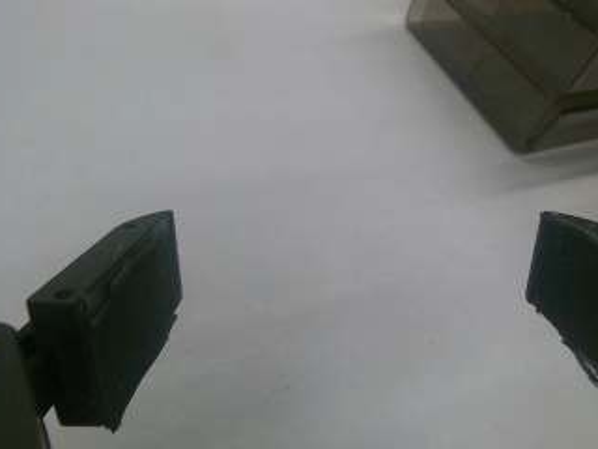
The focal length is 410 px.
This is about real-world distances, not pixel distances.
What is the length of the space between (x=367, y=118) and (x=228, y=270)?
0.400 ft

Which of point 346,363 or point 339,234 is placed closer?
point 346,363

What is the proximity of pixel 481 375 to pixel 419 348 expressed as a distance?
0.024 m

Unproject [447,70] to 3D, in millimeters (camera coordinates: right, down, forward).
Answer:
(97, -101, 262)

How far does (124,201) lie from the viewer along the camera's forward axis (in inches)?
6.97

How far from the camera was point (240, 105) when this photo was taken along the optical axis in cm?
22.2

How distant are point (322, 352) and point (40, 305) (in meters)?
0.104

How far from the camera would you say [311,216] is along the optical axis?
7.26 inches

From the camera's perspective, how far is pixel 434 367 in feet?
0.489

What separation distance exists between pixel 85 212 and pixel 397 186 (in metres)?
0.142

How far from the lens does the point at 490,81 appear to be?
0.757ft

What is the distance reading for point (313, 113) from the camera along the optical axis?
0.226 m

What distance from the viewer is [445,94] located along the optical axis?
252 millimetres

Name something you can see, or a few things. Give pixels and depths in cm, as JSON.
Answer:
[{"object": "box", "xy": [570, 75], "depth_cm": 18.5}]

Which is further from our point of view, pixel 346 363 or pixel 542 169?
pixel 542 169

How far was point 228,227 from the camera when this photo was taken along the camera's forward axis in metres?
0.176

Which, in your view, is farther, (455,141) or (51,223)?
(455,141)

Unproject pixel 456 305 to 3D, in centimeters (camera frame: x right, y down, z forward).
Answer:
(6.5, 3.4, 16.5)
